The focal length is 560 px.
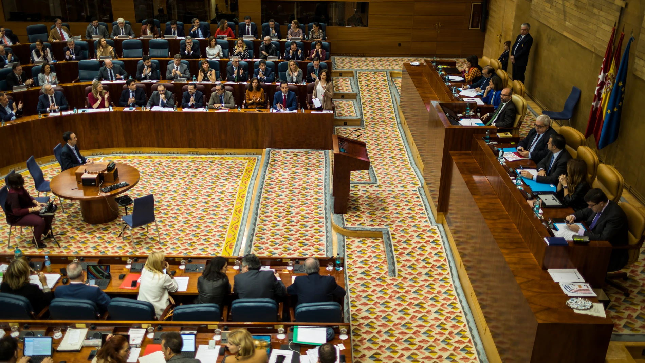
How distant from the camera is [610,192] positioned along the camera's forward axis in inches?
248

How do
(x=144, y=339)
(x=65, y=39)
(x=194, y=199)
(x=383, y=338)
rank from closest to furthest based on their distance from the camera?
(x=144, y=339)
(x=383, y=338)
(x=194, y=199)
(x=65, y=39)

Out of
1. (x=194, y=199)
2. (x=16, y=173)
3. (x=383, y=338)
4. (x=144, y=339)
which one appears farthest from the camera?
(x=194, y=199)

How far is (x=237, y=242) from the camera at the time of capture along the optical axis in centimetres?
783

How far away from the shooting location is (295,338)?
489 centimetres

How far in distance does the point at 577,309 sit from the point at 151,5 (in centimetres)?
1453

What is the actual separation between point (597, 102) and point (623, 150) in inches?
35.1

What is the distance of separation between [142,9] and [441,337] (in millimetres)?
13454

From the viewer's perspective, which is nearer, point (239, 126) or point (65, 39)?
point (239, 126)

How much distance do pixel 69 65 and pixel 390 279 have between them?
9040mm

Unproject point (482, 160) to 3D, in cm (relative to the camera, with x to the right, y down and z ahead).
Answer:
(205, -27, 714)

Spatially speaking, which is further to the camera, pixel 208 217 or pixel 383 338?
pixel 208 217

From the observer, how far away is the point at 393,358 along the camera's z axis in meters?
5.73

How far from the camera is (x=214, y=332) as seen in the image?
16.5ft

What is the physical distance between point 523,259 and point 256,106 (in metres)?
6.63

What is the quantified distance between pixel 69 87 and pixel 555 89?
9467mm

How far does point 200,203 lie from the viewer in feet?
29.3

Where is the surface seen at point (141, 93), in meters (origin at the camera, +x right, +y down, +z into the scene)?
(-3.45, -1.66, 10.62)

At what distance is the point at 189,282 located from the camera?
19.3ft

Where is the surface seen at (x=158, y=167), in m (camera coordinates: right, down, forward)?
(-2.97, -0.25, 10.13)

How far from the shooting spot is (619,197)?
625 cm

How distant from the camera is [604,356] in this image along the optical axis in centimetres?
459
